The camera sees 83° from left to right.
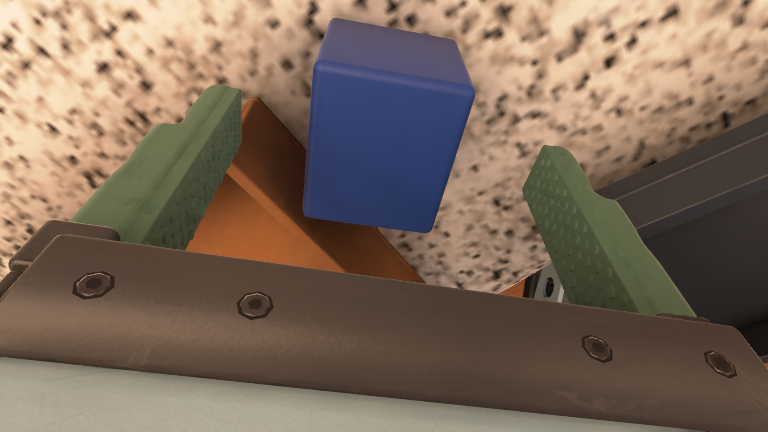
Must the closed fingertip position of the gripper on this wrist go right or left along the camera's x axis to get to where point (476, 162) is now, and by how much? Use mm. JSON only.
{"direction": "right", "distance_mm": 40}

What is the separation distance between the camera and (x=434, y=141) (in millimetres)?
142

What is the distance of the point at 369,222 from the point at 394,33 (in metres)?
0.070

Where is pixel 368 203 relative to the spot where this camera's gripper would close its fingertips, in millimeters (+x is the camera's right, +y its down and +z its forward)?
(-9, 21, 7)

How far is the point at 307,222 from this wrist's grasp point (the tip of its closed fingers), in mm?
48

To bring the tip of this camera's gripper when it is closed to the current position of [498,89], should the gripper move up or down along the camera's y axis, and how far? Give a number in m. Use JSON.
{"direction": "up", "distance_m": 0.028}

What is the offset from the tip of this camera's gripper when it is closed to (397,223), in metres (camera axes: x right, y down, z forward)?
(0.002, 0.028, 0.013)

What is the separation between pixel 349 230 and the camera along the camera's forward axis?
0.200 metres

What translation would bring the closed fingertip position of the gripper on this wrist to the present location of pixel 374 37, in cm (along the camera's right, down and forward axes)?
(-0.6, -3.7, 0.2)

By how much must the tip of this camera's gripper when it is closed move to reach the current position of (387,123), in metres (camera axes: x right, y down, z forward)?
(-0.002, -0.004, -0.013)

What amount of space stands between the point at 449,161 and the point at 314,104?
48 millimetres

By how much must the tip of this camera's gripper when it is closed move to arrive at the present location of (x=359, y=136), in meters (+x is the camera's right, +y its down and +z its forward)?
(-0.011, 0.000, -0.010)

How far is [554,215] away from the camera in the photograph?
0.444 feet

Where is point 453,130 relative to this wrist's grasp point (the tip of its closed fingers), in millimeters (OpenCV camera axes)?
(19, -2, -11)

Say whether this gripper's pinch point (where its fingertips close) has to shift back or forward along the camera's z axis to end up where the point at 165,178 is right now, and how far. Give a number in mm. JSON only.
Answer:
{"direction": "back", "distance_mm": 54}

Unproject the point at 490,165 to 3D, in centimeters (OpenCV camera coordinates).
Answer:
(5.0, -2.4, 20.6)

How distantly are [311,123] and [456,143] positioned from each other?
0.047m

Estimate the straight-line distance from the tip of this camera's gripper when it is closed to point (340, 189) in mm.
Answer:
24

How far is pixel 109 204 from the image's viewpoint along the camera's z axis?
8.6 centimetres

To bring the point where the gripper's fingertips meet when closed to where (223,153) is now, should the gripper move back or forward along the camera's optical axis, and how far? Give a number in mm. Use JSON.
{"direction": "back", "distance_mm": 23}
